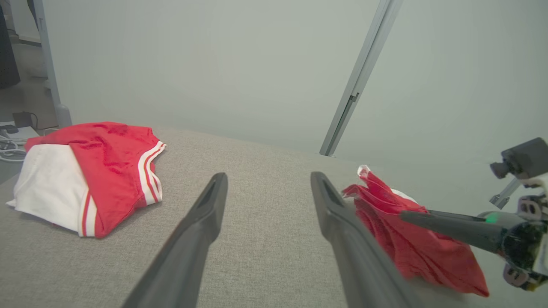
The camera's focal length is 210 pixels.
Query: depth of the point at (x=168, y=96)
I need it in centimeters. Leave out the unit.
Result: 71.5
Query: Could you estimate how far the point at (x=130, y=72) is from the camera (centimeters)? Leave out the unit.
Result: 66.7
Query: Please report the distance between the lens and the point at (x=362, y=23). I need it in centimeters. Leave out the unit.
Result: 64.2
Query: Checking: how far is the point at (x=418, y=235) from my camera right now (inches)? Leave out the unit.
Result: 9.6
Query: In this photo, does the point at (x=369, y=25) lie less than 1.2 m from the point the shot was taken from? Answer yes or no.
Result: yes
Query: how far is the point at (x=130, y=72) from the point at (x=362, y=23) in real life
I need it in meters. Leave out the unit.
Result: 0.757
